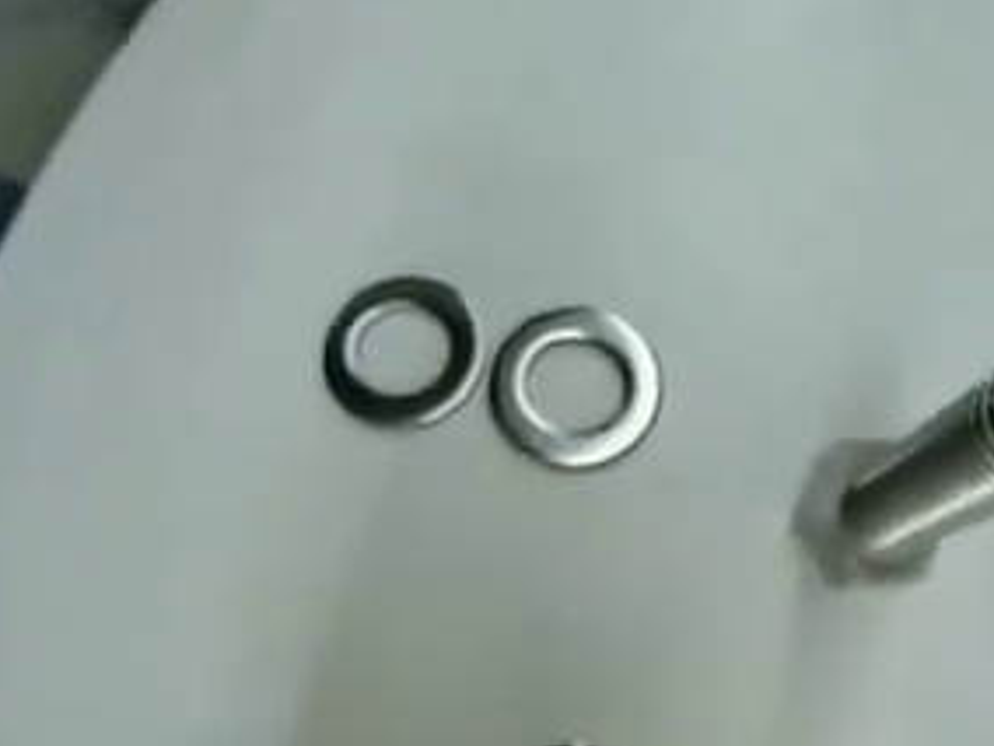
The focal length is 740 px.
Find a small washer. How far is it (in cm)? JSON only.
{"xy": [603, 330], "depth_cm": 15.8}
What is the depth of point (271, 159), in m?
0.176
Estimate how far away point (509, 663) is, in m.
0.139
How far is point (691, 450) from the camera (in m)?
0.152
